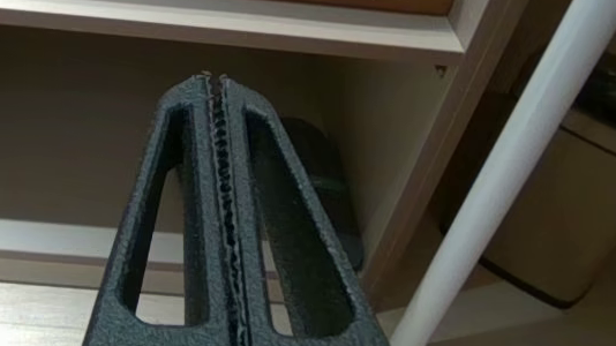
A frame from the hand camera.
Question: Is pixel column 434, row 39 farther from the camera than pixel column 417, row 196, or is it the other way around?
Answer: pixel column 417, row 196

Question: How far is pixel column 417, row 42 located from pixel column 417, row 196 (cm)?
Answer: 20.0 centimetres

Question: How far are pixel column 122, row 21 and pixel column 508, row 140 from each other (cm)?
Answer: 35.7 centimetres

Question: Give the depth of pixel column 508, row 140 relative to the camera. Answer in cm.
Answer: 70.1 centimetres

